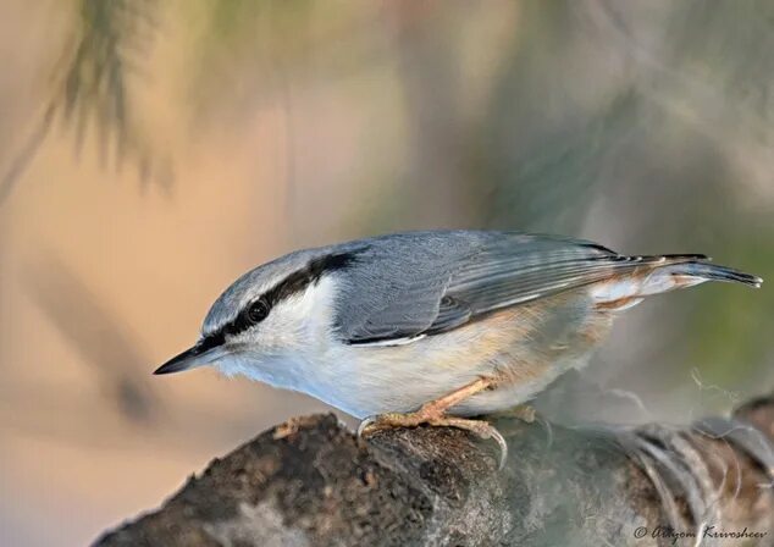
- the nuthatch bird span: 5.3 in
- breadth of the nuthatch bird: 1.6 in
- camera-to-nuthatch bird distance: 14.0 in
